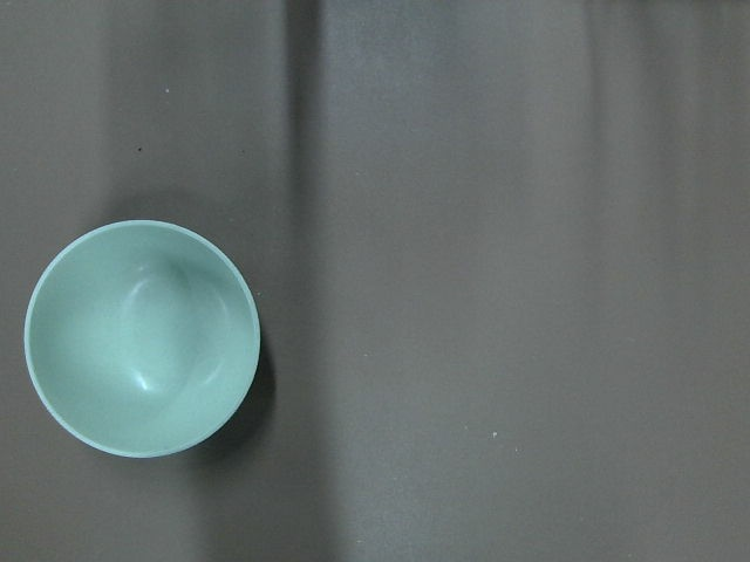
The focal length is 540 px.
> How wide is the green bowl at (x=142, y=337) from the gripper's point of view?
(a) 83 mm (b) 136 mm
(b)
